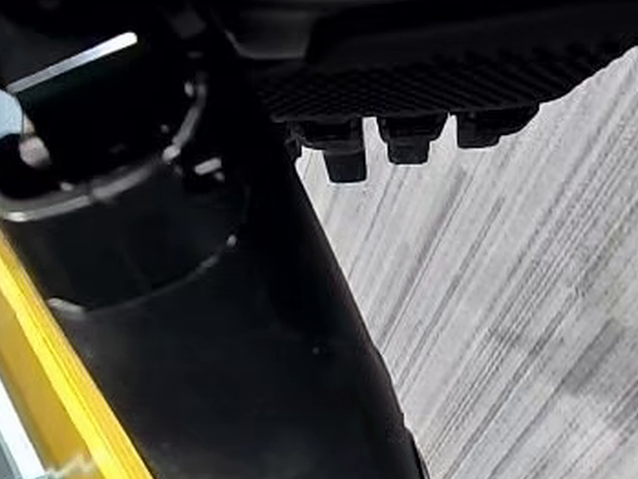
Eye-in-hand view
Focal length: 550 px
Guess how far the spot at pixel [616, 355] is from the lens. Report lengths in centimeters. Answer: Close to 60 cm.
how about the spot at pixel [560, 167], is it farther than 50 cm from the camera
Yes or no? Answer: Yes
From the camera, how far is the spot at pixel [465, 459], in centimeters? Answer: The depth is 75 cm.
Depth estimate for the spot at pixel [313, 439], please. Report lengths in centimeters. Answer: Depth: 7 cm.
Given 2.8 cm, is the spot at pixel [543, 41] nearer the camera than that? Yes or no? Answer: No
